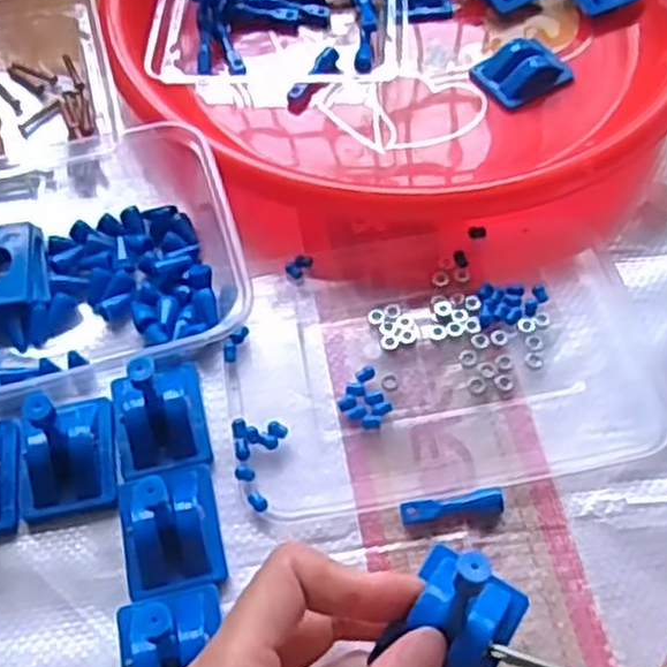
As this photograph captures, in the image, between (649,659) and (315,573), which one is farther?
(649,659)

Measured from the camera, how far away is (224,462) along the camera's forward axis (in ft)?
1.125

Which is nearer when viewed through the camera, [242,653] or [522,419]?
[242,653]

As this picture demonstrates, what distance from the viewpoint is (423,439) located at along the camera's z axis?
0.343 m

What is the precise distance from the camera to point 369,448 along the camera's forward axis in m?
0.342

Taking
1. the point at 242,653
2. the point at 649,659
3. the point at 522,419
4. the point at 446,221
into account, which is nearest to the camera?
the point at 242,653

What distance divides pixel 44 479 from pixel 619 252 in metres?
0.254

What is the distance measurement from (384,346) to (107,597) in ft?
0.453

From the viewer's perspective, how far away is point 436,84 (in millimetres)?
441

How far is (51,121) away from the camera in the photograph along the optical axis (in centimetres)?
44.3

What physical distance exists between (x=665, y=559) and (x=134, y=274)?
23.7cm

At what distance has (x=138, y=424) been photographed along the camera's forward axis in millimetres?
334

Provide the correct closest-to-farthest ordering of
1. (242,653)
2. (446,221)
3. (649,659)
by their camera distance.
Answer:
(242,653) → (649,659) → (446,221)

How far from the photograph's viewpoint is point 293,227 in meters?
0.401

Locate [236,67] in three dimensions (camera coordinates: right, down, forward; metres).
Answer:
(-0.049, -0.136, 0.444)

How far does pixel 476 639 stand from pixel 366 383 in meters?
0.115

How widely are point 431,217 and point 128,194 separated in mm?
144

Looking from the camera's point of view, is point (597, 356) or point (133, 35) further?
point (133, 35)

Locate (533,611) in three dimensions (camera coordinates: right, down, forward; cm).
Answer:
(6.9, 9.5, 30.9)

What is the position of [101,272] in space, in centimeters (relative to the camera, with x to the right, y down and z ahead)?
(-9.9, -2.6, 38.0)

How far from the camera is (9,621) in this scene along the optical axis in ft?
1.027

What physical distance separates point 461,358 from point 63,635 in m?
0.175

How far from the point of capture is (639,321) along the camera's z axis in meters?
0.365
